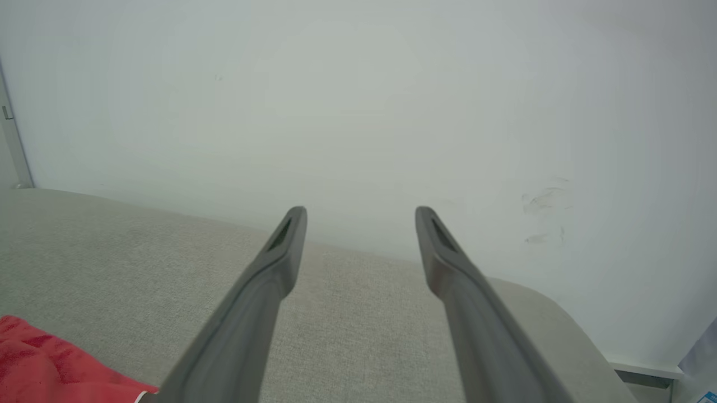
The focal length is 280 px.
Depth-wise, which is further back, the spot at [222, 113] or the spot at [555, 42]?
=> The spot at [222, 113] is the more distant one.
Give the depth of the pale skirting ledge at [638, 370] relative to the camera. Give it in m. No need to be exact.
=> About 0.69 m from the camera.
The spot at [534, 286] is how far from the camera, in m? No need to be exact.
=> 0.65 m or so.
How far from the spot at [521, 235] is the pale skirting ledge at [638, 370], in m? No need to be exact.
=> Looks like 0.56 m.
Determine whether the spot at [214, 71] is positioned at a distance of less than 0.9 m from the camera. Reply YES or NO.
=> YES
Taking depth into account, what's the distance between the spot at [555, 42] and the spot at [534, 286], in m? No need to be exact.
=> 0.53 m or so.
